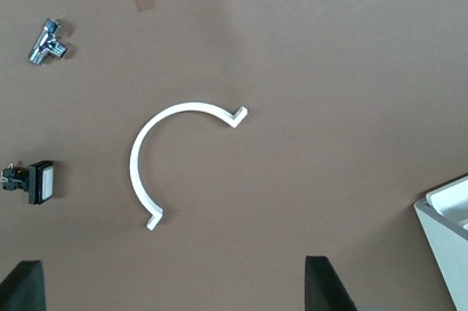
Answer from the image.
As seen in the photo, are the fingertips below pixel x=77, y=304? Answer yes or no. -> No.
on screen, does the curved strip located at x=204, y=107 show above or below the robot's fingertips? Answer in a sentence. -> In the picture, the curved strip located at x=204, y=107 is above the robot's fingertips.
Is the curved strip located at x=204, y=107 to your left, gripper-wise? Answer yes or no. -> no
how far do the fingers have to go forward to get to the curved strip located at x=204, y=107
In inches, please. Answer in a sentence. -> To be level with the curved strip located at x=204, y=107, the gripper must still advance 16.2 inches.
